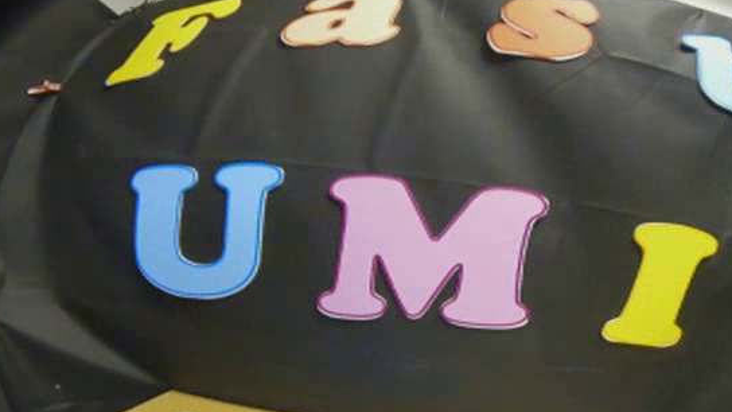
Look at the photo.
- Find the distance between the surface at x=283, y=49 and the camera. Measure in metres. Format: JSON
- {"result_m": 0.892}
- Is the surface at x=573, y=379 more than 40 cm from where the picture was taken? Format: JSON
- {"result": true}
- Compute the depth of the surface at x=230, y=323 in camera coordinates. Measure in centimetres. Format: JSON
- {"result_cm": 82.6}
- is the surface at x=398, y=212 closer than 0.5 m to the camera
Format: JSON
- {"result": false}
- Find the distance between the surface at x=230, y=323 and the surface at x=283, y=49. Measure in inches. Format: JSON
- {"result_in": 25.4}
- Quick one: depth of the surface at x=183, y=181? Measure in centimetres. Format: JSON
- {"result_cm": 83.6}
